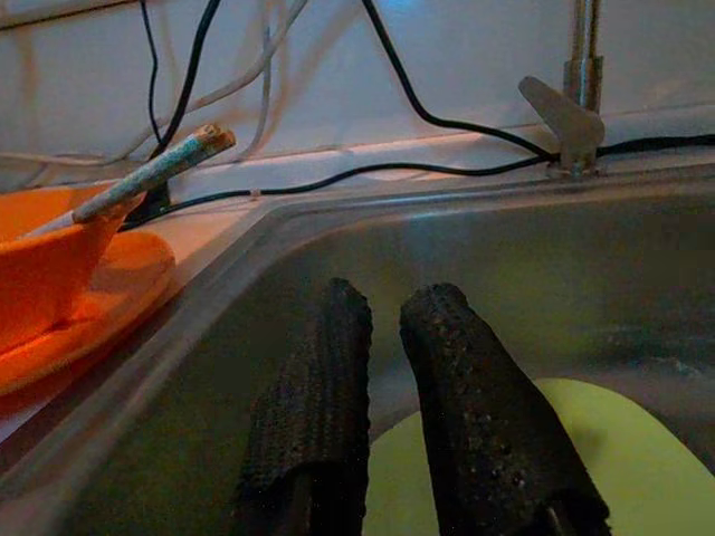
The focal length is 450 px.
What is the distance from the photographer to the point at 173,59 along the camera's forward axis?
0.414 m

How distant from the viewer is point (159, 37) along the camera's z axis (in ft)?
1.341

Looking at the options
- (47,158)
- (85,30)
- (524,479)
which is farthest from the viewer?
(47,158)

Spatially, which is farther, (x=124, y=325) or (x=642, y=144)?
(x=642, y=144)

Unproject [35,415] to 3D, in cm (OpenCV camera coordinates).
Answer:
(-12.7, 6.0, 17.6)

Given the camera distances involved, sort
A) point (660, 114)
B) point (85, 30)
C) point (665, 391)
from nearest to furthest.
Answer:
point (665, 391) → point (660, 114) → point (85, 30)

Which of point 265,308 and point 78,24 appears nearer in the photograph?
point 265,308

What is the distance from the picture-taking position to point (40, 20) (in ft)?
1.418

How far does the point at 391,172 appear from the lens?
0.425 meters

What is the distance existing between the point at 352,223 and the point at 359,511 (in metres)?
0.294

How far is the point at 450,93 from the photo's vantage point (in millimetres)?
392

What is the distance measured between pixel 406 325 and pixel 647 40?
0.398 meters

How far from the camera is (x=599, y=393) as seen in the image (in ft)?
1.137

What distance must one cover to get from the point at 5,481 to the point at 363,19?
38.3 cm

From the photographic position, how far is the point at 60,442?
16.0 cm

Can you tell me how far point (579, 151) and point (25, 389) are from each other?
36.6cm

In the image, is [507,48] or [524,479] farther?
[507,48]

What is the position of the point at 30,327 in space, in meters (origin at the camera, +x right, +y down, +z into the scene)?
(-0.151, 0.030, 0.205)

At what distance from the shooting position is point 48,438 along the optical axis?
0.536ft

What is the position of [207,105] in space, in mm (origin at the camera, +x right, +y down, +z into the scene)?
(-144, -152, 430)

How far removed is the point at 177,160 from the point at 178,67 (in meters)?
0.303

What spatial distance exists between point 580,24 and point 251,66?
0.895ft

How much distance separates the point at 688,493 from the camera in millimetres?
268
